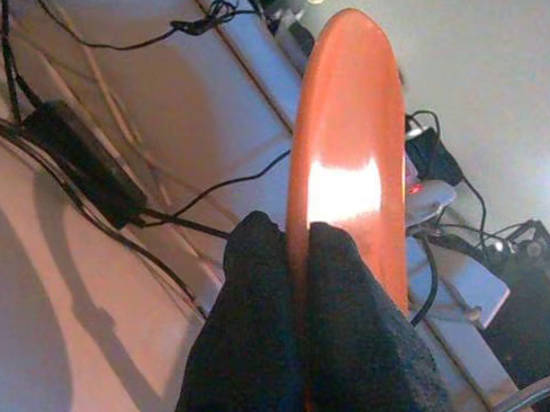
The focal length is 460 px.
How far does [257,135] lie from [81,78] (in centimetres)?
18.4

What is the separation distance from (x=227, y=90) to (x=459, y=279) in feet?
0.998

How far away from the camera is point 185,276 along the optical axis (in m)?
0.485

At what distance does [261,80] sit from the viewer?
447 millimetres

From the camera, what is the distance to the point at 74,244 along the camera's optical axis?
32.9 centimetres

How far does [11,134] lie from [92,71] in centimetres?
14.6

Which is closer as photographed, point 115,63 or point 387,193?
point 387,193

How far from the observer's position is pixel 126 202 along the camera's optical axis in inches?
16.82

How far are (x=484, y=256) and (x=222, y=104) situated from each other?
333mm

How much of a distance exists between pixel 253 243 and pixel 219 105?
401 mm

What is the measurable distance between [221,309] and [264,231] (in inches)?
0.80

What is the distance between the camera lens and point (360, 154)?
192 millimetres

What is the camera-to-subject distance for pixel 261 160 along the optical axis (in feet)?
1.551

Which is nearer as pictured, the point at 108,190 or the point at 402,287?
the point at 402,287

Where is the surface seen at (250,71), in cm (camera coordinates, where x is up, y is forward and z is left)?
(13.0, 45.0, 2.4)

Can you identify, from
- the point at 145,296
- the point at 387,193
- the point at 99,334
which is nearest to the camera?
the point at 387,193

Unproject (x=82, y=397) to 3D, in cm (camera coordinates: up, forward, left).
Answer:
(-9.8, 22.6, 9.8)

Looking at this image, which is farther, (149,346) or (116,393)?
(149,346)

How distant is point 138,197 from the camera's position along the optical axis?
44.0 cm

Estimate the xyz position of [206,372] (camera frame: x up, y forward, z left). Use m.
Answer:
(-0.023, 0.063, 0.010)

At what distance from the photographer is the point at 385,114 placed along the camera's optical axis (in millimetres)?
200

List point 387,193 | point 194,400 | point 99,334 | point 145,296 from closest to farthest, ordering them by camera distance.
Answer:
point 194,400
point 387,193
point 99,334
point 145,296

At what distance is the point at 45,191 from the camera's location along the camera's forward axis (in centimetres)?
34.3
